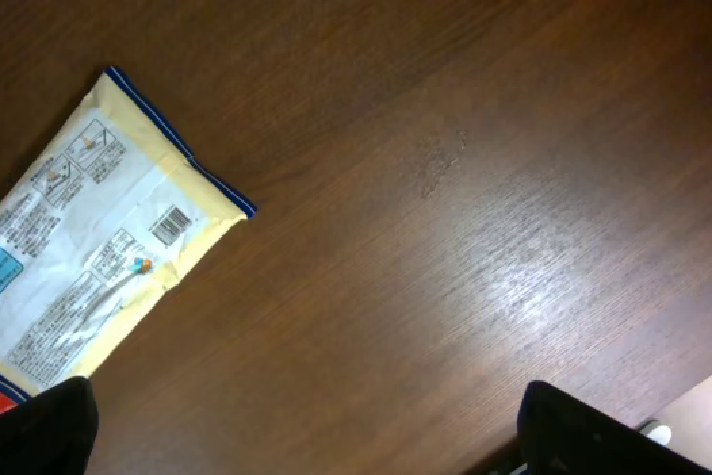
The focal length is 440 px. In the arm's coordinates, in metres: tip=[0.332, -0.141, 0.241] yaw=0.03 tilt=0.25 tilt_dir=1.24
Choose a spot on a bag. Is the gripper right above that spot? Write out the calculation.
Bag: at (115, 211)
Where the gripper would land: (277, 225)
Offset right in the picture ≈ -0.111 m
Offset up in the picture ≈ 0.015 m
Picture right, in the arm's axes = (cos(yaw), sin(yaw)) = (cos(0.03), sin(0.03)) = (1.000, 0.030)
Picture up, in the arm's axes = (-sin(yaw), cos(yaw)) = (-0.030, 1.000)
Move = offset right × picture right + offset up × picture up = -0.111 × (1.000, 0.030) + 0.015 × (-0.030, 1.000) = (-0.111, 0.012) m
Goal = tip + move = (0.332, -0.141) + (-0.111, 0.012) = (0.221, -0.129) m
Distance to move = √((-0.111)² + 0.012²) = 0.112 m
Lined up (within 0.02 m)? 0.112 ≥ 0.02, so no
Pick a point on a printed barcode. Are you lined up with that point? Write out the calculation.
Printed barcode: at (172, 225)
Where the gripper would land: (277, 225)
Offset right in the picture ≈ -0.073 m
Offset up in the picture ≈ 0.006 m
Picture right, in the arm's axes = (cos(yaw), sin(yaw)) = (cos(0.03), sin(0.03)) = (1.000, 0.030)
Picture up, in the arm's axes = (-sin(yaw), cos(yaw)) = (-0.030, 1.000)
Move = offset right × picture right + offset up × picture up = -0.073 × (1.000, 0.030) + 0.006 × (-0.030, 1.000) = (-0.073, 0.004) m
Goal = tip + move = (0.332, -0.141) + (-0.073, 0.004) = (0.259, -0.137) m
Distance to move = √((-0.073)² + 0.004²) = 0.073 m
Lined up (within 0.02 m)? 0.073 ≥ 0.02, so no
